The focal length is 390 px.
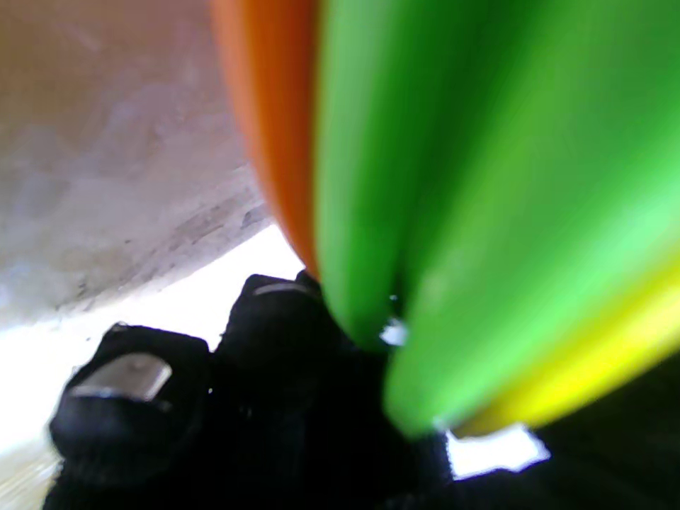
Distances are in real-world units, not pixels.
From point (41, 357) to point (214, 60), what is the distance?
0.101m

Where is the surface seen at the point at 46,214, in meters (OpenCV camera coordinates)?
(-0.067, -0.009, 0.083)

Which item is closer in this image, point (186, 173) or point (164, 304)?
point (186, 173)

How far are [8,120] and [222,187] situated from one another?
58 millimetres

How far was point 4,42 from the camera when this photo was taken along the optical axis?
0.059 metres

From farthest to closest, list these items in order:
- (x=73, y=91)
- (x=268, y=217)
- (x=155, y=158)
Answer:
(x=268, y=217)
(x=155, y=158)
(x=73, y=91)

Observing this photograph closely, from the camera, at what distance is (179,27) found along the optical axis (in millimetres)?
78

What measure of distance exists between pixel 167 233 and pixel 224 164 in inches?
1.08

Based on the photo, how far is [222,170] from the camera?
0.114 meters

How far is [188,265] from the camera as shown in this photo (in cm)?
13.3

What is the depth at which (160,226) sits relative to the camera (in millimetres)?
111

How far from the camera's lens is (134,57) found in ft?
0.247

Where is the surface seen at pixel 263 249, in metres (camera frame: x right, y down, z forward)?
(-0.033, -0.002, 0.163)

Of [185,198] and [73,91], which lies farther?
[185,198]

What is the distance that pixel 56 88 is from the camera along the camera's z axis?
69mm

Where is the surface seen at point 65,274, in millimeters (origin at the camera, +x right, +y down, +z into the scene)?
(-73, 5, 98)

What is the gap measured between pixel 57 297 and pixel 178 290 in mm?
43

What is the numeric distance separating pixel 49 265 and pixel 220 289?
0.072 meters

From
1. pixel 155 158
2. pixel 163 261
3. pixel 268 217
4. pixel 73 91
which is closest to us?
pixel 73 91

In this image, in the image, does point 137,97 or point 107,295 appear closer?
point 137,97

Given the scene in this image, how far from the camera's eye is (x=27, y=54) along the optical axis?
62 mm

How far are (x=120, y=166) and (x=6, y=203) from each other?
0.079 feet

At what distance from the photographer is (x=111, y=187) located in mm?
91
